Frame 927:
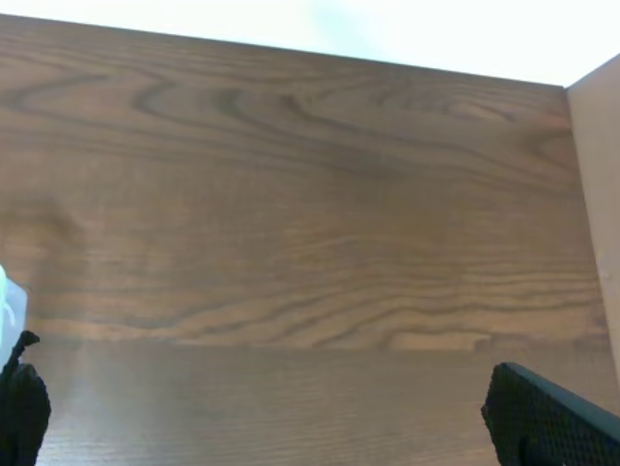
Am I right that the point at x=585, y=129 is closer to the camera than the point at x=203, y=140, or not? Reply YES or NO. NO
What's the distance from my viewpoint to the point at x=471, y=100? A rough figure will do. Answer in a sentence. The depth of the point at x=471, y=100 is 61 cm.
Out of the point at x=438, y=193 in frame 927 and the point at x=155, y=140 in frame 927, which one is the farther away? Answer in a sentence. Between the point at x=438, y=193 in frame 927 and the point at x=155, y=140 in frame 927, the greater distance from the camera belongs to the point at x=438, y=193 in frame 927.
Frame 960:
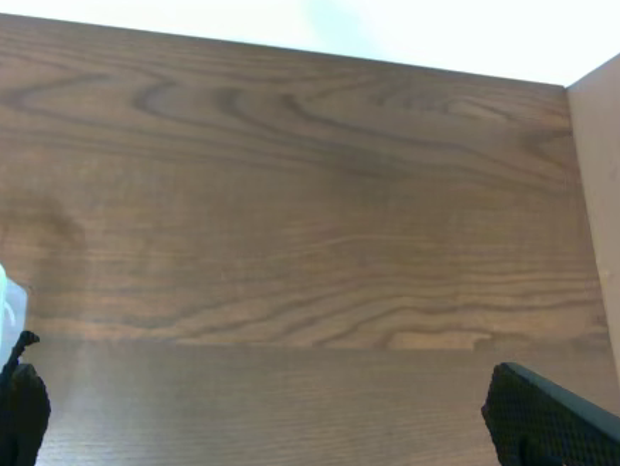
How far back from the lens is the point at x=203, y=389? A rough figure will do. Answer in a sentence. The distance from the camera to the point at x=203, y=389 comes out to 44 cm.
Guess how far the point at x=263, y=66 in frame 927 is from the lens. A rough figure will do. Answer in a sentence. The distance from the camera to the point at x=263, y=66 in frame 927 comes out to 55 cm.
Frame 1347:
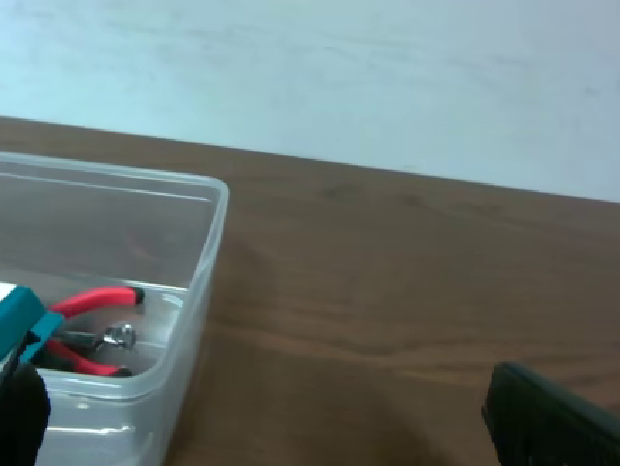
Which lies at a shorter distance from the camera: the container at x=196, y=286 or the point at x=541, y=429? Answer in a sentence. When the container at x=196, y=286 and the point at x=541, y=429 are compared by distance to the camera, the closer is the point at x=541, y=429.
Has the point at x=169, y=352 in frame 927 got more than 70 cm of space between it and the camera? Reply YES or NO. NO
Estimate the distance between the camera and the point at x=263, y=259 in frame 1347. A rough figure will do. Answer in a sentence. The distance from the camera to the point at x=263, y=259 in frame 1347 is 42 cm.
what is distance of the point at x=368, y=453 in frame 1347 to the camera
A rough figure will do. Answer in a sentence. The point at x=368, y=453 in frame 1347 sits 27 cm from the camera.
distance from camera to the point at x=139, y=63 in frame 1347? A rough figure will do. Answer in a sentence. The distance from the camera to the point at x=139, y=63 in frame 1347 comes out to 55 cm.
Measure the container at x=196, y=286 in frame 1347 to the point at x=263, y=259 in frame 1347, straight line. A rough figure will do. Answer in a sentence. The container at x=196, y=286 in frame 1347 and the point at x=263, y=259 in frame 1347 are 18 cm apart.
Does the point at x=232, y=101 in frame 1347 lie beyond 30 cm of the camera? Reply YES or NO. YES
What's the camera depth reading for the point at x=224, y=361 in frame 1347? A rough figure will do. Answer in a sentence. Relative to the camera, the point at x=224, y=361 in frame 1347 sits at a depth of 31 cm.
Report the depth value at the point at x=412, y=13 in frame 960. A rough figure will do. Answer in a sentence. The point at x=412, y=13 in frame 960 has a depth from the camera of 51 cm.
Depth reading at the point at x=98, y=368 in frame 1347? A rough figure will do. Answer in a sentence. The point at x=98, y=368 in frame 1347 lies at roughly 27 cm from the camera.
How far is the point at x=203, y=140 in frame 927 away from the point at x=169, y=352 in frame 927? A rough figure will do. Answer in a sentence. Between the point at x=203, y=140 in frame 927 and the point at x=169, y=352 in frame 927, the distance is 23 cm.
